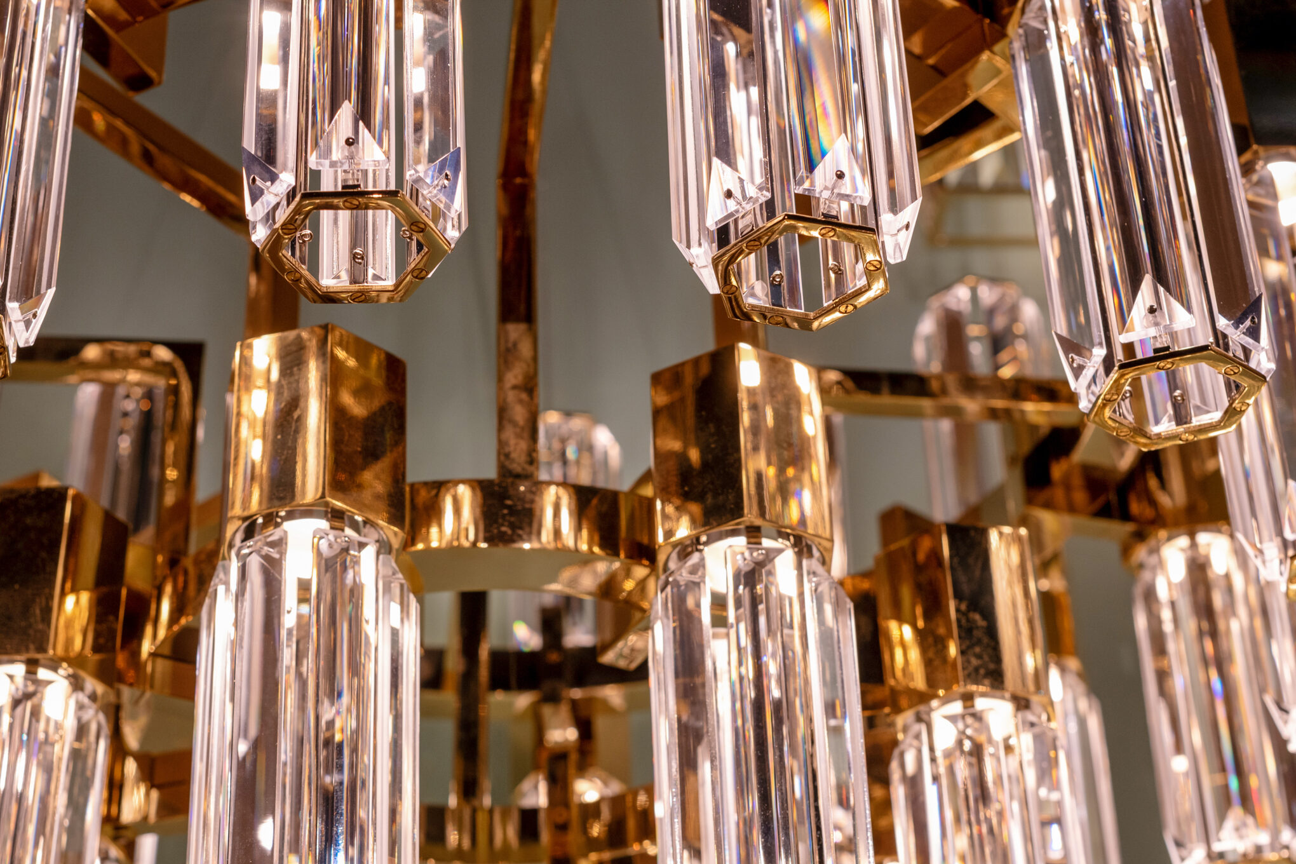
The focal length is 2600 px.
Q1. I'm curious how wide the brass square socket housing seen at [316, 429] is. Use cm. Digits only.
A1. 7.5

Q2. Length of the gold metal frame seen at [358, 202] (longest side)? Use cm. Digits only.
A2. 6.7

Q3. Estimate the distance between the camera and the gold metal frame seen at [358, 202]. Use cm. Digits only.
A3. 92.7

